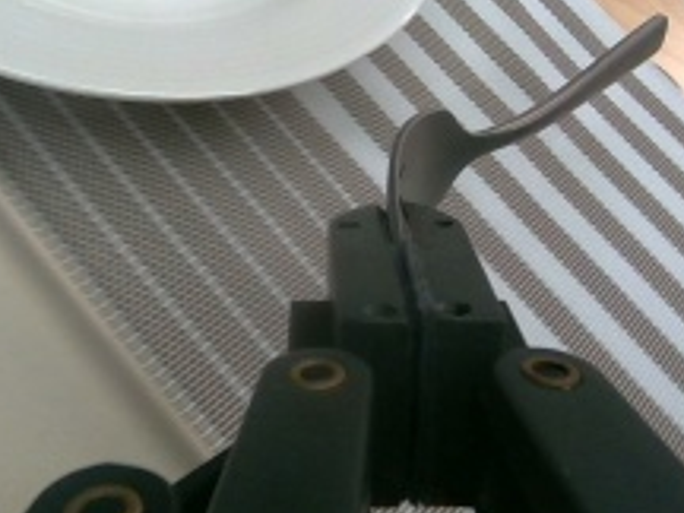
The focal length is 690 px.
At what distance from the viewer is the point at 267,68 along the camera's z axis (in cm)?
17.9

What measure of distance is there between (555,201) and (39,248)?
0.165 m

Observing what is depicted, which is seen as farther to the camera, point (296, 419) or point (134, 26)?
point (134, 26)

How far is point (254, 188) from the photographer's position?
7.82 inches

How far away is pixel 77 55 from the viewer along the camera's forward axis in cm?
16.2

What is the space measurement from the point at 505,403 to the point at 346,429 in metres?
0.017

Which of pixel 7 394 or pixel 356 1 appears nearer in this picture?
pixel 7 394

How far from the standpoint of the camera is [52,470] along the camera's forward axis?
15.2cm

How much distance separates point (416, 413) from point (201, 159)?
0.435 feet

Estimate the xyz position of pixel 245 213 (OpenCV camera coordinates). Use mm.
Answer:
(-27, -12, 195)

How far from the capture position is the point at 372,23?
196mm

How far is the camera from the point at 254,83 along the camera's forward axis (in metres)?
0.174

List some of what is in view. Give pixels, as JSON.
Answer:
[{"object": "metal spoon", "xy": [514, 121]}]

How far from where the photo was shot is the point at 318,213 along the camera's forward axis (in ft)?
0.665

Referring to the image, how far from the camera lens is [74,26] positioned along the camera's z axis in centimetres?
16.9

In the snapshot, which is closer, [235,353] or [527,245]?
[235,353]

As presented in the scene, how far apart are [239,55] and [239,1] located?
42mm

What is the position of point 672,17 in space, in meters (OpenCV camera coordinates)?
(0.162, -0.117, 0.334)
